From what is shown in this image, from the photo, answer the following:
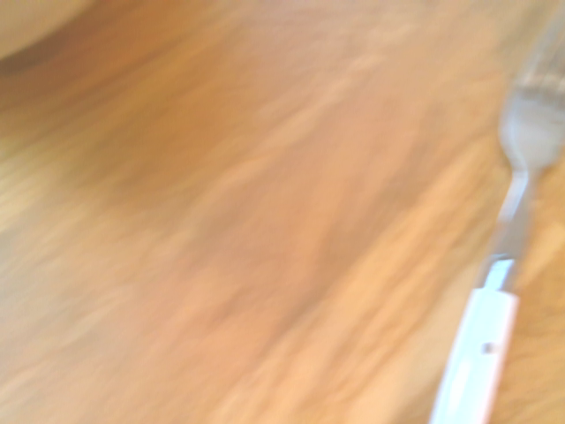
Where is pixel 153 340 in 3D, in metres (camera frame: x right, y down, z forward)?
(-0.045, 0.046, 0.187)

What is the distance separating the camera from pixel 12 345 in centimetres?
18.3

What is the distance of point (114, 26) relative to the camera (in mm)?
203

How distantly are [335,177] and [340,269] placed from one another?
0.034m

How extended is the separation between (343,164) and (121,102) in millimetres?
86

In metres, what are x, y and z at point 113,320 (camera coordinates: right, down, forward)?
(-0.059, 0.039, 0.187)

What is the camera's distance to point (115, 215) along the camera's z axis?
0.192 meters

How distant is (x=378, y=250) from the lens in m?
0.198

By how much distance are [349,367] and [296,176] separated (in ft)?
0.235

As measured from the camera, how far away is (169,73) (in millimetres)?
202

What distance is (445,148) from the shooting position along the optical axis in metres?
0.206

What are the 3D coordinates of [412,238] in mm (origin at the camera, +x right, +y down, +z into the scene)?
(48, 12, 200)

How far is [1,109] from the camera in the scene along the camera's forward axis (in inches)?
7.68

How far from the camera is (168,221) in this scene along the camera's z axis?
0.194 meters

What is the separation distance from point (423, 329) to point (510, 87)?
10.0cm

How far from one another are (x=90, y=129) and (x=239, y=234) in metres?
0.067

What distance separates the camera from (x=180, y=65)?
203 mm

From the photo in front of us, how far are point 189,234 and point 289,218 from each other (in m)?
0.037
